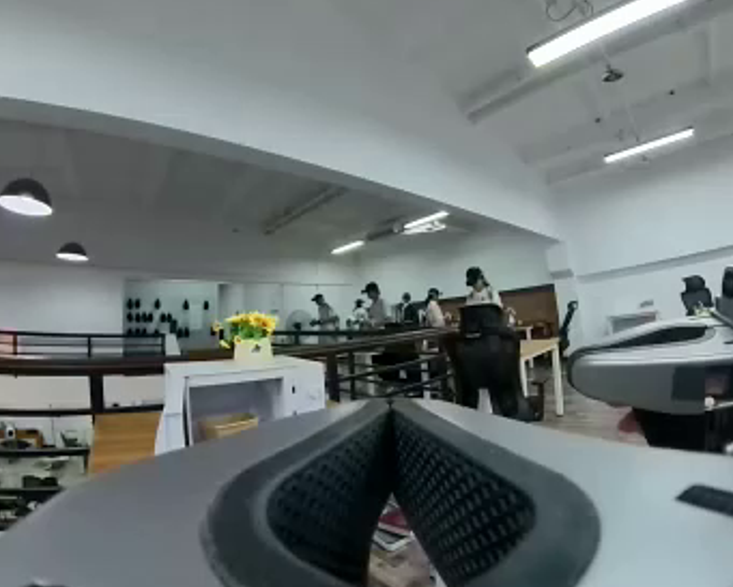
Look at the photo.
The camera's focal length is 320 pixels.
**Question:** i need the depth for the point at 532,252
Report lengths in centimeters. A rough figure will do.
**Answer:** 531 cm from the camera.

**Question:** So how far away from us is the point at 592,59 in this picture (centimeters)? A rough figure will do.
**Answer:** The point at 592,59 sits about 212 cm away.

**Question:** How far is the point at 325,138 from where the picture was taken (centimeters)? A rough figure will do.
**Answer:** Maybe 209 cm.

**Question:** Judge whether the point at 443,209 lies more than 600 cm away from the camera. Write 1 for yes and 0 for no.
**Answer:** 0

